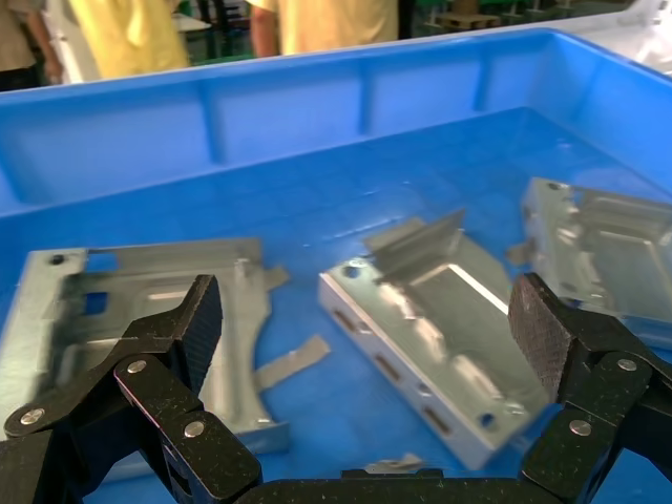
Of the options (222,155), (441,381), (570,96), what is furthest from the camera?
(570,96)

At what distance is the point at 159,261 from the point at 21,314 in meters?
0.073

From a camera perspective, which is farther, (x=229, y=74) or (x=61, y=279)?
(x=229, y=74)

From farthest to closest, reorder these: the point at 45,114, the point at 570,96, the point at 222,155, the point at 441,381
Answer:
the point at 570,96 > the point at 222,155 > the point at 45,114 > the point at 441,381

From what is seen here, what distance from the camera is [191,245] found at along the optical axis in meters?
0.261

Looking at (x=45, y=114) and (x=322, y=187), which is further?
(x=322, y=187)

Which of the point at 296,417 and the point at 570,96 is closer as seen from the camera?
the point at 296,417

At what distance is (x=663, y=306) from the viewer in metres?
0.276

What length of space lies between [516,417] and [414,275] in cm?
10.5

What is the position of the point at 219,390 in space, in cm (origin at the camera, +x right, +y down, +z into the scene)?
(-5.5, 6.6, 21.6)

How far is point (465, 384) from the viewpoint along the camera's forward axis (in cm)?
19.8

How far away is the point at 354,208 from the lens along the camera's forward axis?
327mm

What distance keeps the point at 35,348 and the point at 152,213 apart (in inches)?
5.34

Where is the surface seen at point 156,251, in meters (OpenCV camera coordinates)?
(-0.101, 0.000, 0.256)

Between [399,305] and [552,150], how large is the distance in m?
0.268

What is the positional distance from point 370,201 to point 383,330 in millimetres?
140

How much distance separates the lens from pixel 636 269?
0.298 m

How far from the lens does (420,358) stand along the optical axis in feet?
0.679

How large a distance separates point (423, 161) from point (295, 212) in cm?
12.5

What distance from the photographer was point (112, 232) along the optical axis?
0.292 m

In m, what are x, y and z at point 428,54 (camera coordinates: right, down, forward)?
(0.075, -0.160, 0.370)

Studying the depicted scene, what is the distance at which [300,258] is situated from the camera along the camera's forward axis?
287 mm

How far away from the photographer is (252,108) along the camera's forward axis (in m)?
0.329
